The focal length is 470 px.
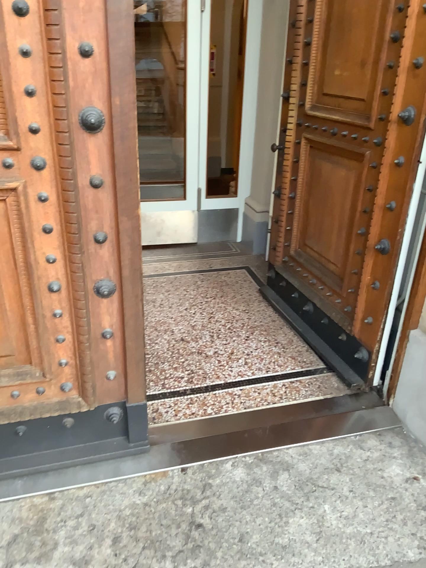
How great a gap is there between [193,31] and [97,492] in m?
3.18

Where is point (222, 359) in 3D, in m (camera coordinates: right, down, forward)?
(0.05, 0.46, 2.66)

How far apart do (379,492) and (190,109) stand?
9.90 feet

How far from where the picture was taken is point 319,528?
1.71 m

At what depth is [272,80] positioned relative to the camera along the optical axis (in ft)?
12.6

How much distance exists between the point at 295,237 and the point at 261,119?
4.64 ft

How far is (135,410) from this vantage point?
1.95m

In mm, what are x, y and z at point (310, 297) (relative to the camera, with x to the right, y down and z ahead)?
(585, 116, 2807)

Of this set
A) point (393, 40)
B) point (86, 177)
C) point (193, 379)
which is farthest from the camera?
point (193, 379)

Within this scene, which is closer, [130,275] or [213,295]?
[130,275]

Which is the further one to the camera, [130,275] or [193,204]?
[193,204]

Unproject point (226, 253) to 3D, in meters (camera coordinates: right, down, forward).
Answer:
(0.12, -0.21, 4.04)

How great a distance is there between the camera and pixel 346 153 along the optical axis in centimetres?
235

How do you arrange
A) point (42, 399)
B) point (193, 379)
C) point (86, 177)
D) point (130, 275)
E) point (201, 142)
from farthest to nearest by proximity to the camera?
point (201, 142) → point (193, 379) → point (42, 399) → point (130, 275) → point (86, 177)

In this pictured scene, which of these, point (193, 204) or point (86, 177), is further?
point (193, 204)

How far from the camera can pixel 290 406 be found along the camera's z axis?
231 cm

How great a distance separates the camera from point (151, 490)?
183 centimetres

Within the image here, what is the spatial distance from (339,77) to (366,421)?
1.68 m

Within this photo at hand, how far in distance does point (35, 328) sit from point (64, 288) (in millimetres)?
190

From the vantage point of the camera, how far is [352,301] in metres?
2.41

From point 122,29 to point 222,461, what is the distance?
5.35ft

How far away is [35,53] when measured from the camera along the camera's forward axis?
1.31 meters

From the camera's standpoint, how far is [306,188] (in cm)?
280
